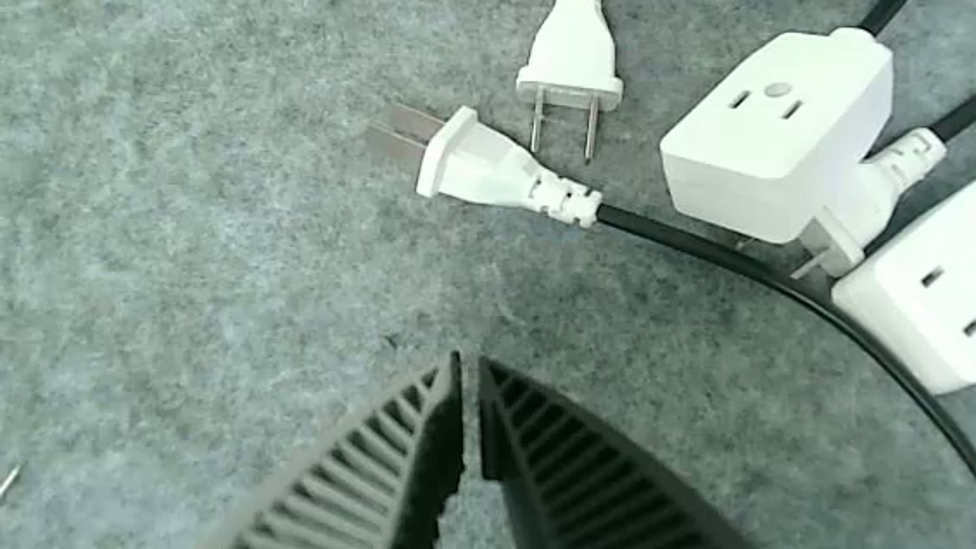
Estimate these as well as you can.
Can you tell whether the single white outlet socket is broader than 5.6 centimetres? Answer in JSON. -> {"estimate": false}
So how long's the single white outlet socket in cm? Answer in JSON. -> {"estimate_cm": 4.0}
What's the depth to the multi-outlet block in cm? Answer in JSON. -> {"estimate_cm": 13.3}
